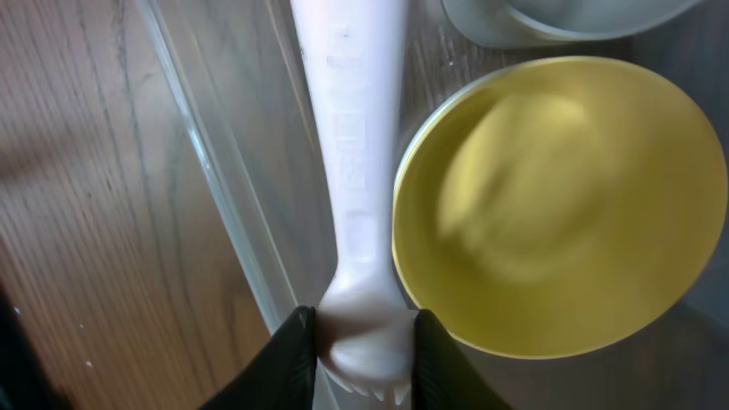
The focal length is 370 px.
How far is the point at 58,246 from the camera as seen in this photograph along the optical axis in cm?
22.8

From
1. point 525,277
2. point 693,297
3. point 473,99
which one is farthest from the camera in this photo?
point 693,297

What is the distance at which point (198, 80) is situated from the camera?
19.4cm

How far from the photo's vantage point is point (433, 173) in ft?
0.585

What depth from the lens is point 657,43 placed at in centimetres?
17.7

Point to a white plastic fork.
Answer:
(354, 171)

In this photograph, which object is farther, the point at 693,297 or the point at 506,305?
the point at 693,297

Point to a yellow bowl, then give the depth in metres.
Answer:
[558, 205], 0.181 metres

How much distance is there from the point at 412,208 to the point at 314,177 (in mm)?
61

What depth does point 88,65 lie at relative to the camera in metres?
0.195

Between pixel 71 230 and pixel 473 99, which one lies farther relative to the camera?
pixel 71 230

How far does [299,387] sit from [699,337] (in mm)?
264

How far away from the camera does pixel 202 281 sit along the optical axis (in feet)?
0.753

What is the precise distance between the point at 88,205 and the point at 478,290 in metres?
0.229

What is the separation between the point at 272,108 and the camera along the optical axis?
0.644 ft

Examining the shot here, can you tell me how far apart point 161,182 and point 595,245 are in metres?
0.234

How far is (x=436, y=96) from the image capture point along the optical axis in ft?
0.622

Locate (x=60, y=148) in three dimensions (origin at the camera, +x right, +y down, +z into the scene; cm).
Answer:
(-17.2, -3.1, 21.0)

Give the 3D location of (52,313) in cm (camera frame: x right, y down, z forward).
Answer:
(-20.5, 7.3, 24.3)
